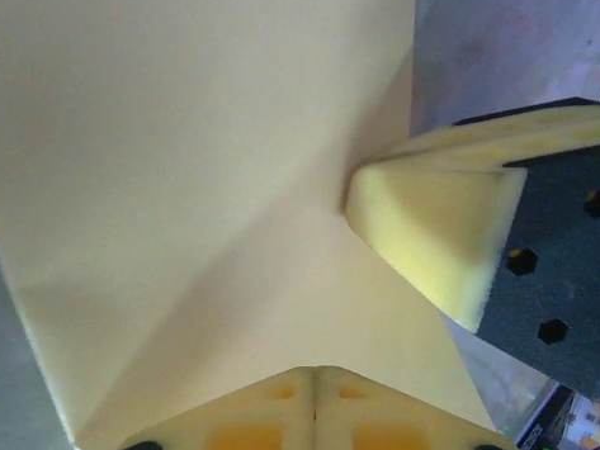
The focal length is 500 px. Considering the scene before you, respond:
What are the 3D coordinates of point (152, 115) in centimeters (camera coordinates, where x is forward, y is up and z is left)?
(7.8, 1.7, 2.3)

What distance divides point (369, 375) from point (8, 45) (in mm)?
136

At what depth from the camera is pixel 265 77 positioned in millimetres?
92

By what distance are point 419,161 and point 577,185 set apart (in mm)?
32

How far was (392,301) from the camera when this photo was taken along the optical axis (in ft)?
0.512

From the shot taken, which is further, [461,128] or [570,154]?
[461,128]

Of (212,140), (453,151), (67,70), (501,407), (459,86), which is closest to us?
(67,70)

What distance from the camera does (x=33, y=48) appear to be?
0.063 m

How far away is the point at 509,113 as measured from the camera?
5.18 inches

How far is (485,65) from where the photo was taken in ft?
0.500

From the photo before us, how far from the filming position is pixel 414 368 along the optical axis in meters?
0.186

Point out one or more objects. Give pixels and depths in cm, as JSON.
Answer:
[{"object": "sheet", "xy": [184, 118], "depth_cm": 8.2}]

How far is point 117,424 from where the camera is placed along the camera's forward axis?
93 mm

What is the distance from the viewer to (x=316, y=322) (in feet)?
0.424

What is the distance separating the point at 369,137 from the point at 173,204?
0.055 meters

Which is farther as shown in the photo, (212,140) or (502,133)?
(502,133)

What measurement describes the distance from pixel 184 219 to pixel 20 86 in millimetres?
34

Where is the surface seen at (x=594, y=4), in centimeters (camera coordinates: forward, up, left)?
(20.7, 9.5, -12.7)
